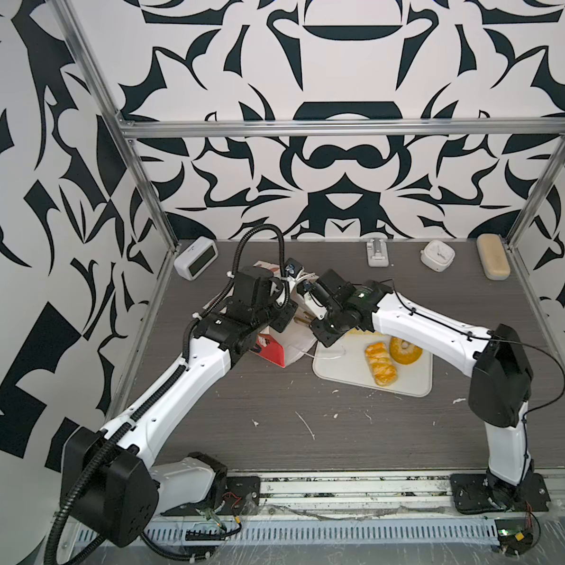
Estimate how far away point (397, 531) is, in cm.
71.3
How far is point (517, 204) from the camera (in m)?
1.159
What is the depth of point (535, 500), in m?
0.737
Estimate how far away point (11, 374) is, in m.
0.632
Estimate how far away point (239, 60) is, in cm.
84.0
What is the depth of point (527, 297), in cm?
111.7
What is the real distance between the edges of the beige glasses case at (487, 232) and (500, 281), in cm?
18.7
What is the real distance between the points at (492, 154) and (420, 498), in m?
0.914
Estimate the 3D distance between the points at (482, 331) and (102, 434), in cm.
50.8
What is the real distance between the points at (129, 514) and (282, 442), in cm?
44.6
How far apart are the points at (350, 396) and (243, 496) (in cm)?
31.7
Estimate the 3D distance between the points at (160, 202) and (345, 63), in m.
0.702
